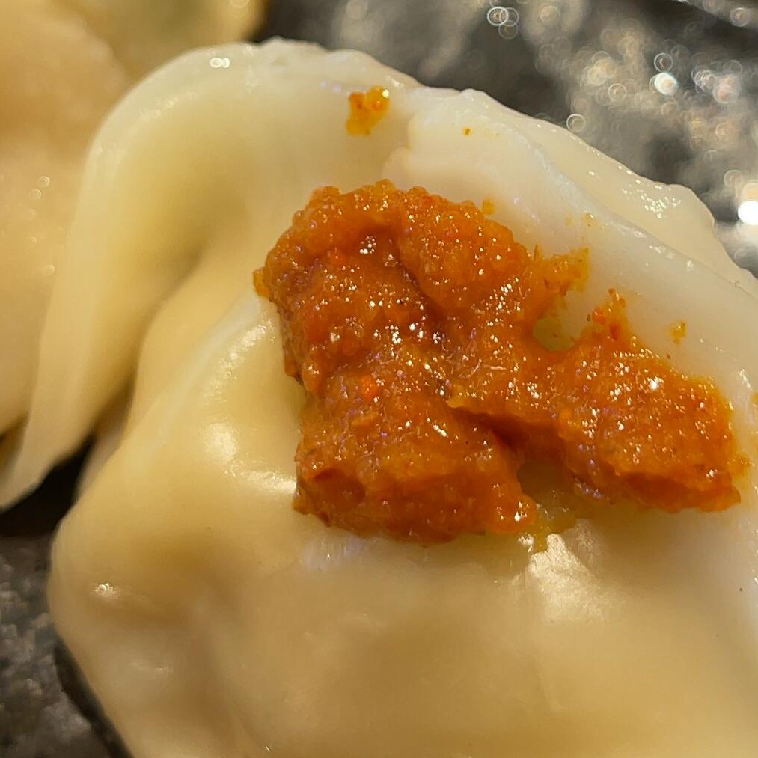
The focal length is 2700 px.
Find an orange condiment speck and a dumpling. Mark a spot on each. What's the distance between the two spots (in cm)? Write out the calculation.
Orange condiment speck: pixel (474, 375), depth: about 14.9 cm
Dumpling: pixel (503, 549), depth: about 15.4 cm
Gap in the image plane: about 1.1 cm
Depth gap = 15.4 - 14.9 = 0.5 cm
Distance = sqrt(gap in the image plane^2 + depth gap^2) = sqrt(1.1^2 + 0.5^2) = 1.2 cm
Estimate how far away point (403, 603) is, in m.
0.15
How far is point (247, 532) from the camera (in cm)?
15.9
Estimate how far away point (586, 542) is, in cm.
15.5
